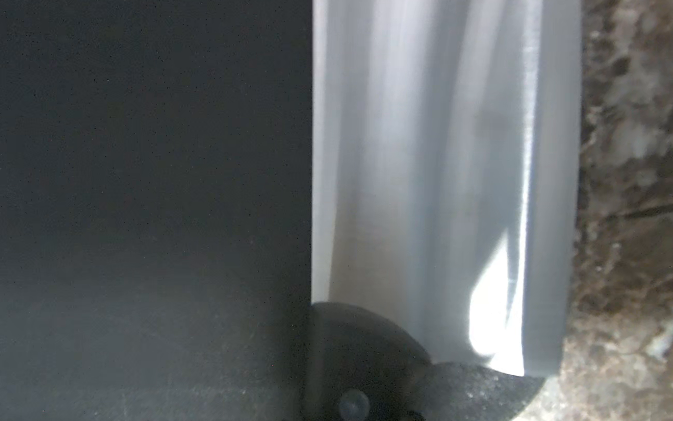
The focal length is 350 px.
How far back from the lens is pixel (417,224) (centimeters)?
10.5 centimeters from the camera.
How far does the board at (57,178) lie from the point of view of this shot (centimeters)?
Roughly 11.1 centimeters.
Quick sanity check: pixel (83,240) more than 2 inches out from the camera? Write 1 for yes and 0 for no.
1
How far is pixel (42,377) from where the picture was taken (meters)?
I'd estimate 0.114 meters.
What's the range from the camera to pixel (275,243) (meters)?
0.107 meters or so.
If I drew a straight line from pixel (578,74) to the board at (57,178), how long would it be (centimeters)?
About 15.7 centimeters.
